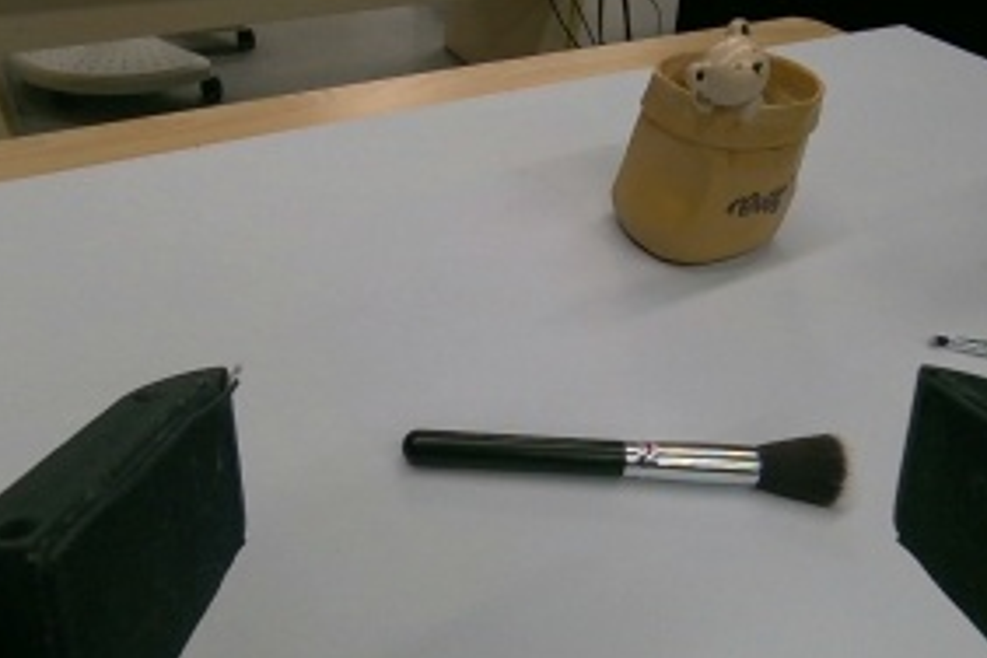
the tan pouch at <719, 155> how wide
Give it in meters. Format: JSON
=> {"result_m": 0.073}
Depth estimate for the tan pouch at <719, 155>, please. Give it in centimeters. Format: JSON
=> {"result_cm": 32.0}
